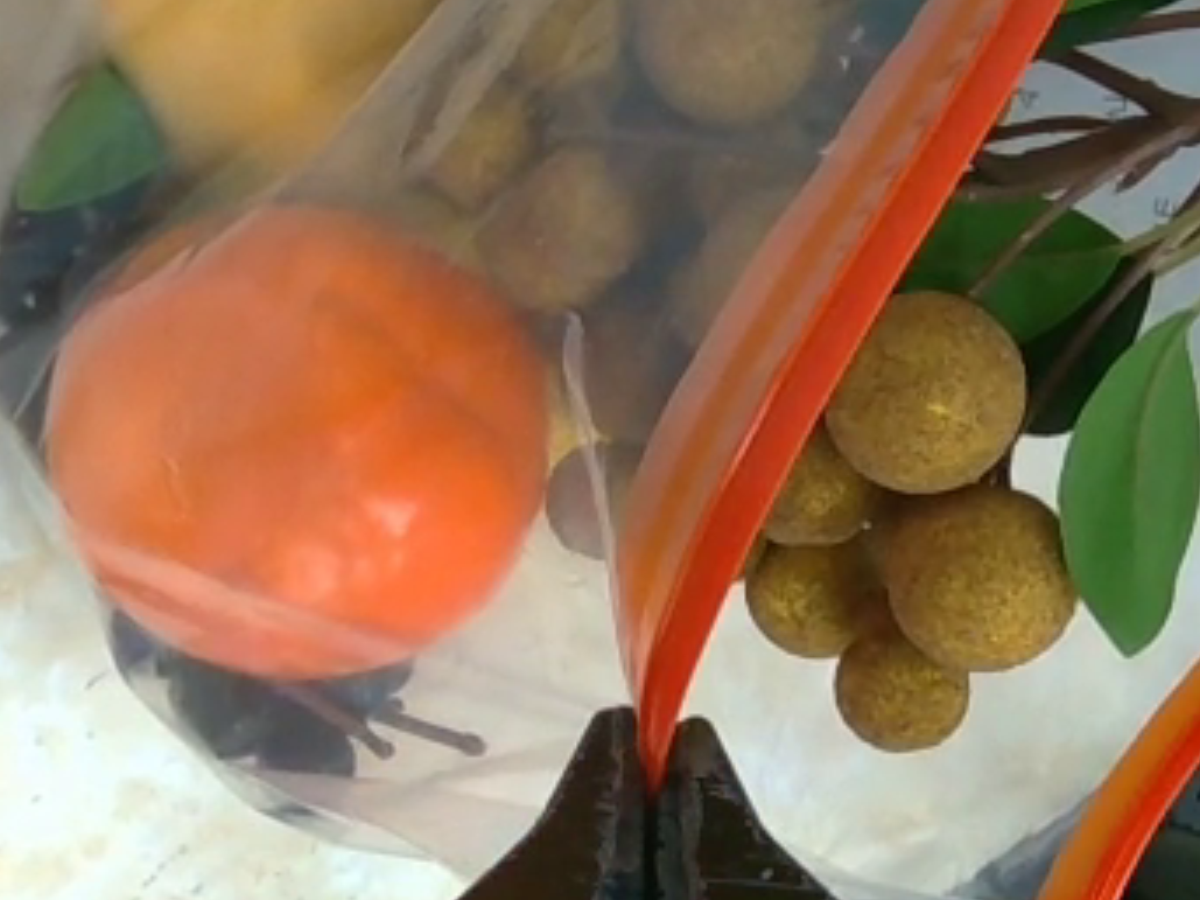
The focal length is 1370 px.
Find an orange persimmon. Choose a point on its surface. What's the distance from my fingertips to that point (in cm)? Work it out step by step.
Where the fingertips would meet: pixel (660, 753), depth ≈ 14.9 cm
Orange persimmon: pixel (295, 442), depth ≈ 21.0 cm
Forward = object depth - fingertip depth = 21.0 - 14.9 = 6.1 cm
Right of the fingertips ≈ -5.6 cm
Down from the fingertips ≈ -4.0 cm
Straight-line distance = √(forward² + right² + down²) = √(6.1² + (-5.6)² + (-4.0)²) = 9.2 cm
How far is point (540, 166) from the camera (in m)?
0.216
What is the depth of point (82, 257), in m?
0.272
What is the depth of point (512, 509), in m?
0.223
